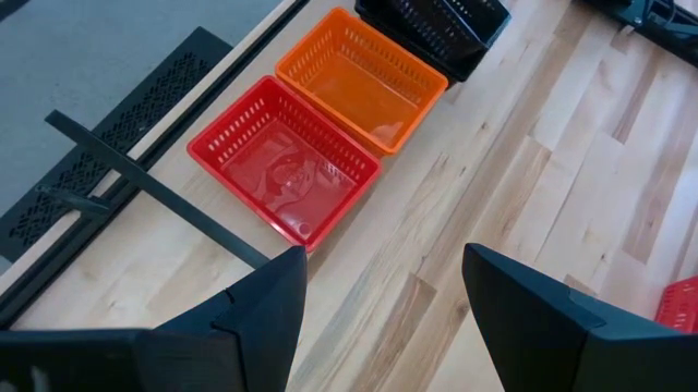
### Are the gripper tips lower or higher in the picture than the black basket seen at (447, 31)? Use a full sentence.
In the picture, the gripper tips appear lower than the black basket seen at (447, 31).

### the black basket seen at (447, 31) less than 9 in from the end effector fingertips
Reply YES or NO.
NO

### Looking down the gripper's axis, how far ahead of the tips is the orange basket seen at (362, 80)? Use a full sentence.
Along the gripper's pointing direction, the orange basket seen at (362, 80) lies ahead of the fingertips by 365 mm.

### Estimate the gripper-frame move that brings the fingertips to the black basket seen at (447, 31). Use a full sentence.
You'd move 88 mm to the right, 96 mm up and 307 mm forward.

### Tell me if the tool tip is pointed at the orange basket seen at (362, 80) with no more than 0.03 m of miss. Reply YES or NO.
NO

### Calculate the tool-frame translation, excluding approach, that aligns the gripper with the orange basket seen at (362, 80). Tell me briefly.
Go 1 mm to the right and 46 mm up.

